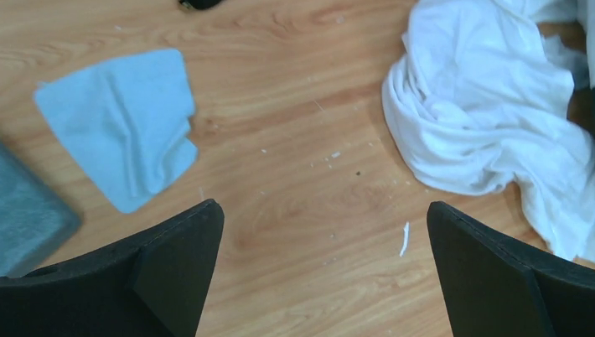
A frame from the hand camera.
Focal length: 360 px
Estimate how far from the lens the spot at pixel (x=115, y=155) is. Give it in cm. Round it. Digits only.
33
Please compute the straight-line distance between the spot at pixel (x=156, y=53) and the spot at pixel (x=54, y=270). Give it in cm. Round it. Digits only.
32
Which is nearer to us in this shot, the spot at pixel (x=449, y=181) or the spot at pixel (x=174, y=318)?
spot at pixel (x=174, y=318)
